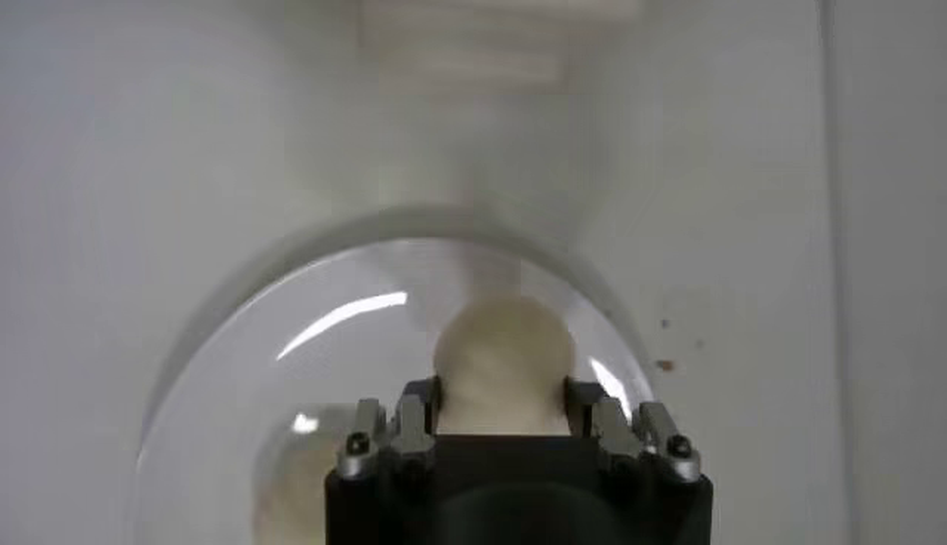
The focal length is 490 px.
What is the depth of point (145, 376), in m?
0.295
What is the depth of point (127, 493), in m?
0.291
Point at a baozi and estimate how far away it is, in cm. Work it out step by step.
Pixel: (503, 365)
Edge pixels: (434, 365), (573, 365)
Apparent size = 573 − 434 = 139 px
True size ≈ 6.5 cm
Depth = focal length × true size ÷ apparent size = 490 × 6.5 ÷ 139 = 22.9 cm
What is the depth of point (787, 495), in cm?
38.2
